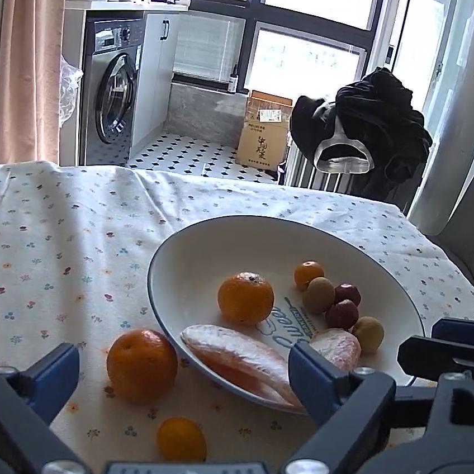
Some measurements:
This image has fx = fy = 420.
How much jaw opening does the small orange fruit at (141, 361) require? Roughly 0.040 m
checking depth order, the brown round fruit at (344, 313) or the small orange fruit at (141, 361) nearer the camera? The small orange fruit
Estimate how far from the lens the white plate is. Roughly 0.314 m
